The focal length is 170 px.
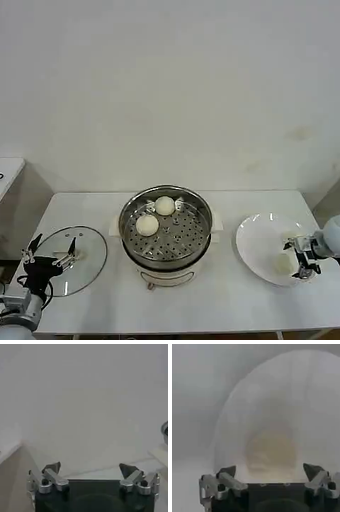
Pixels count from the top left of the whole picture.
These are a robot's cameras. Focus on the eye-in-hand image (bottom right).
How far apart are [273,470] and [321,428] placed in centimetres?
10.5

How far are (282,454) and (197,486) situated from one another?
0.438ft

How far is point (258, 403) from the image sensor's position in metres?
0.248

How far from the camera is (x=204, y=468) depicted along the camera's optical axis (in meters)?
0.241

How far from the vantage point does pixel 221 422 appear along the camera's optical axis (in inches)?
9.47

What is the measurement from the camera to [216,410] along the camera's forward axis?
23.9cm

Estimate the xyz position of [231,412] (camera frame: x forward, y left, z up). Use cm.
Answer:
(24.2, 3.6, 2.3)

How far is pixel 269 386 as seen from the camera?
0.250 meters

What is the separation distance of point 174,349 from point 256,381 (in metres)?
0.121

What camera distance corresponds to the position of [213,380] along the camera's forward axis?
0.779 feet

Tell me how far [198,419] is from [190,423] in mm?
13

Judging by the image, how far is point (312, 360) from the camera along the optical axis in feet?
0.858

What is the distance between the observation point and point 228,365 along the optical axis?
0.240 metres

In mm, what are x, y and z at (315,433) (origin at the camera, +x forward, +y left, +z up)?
(265, -97, -9)

